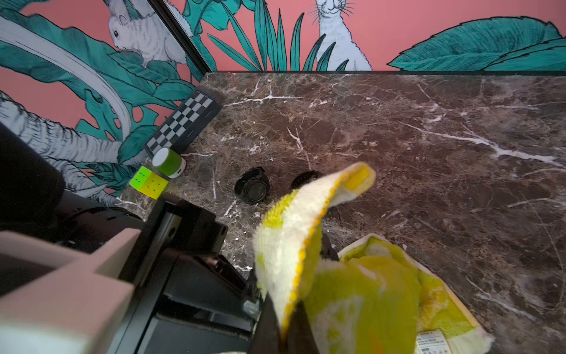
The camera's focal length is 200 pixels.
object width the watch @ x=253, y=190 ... 3 in
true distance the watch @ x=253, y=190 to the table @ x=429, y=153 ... 12 in
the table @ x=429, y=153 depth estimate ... 13 in
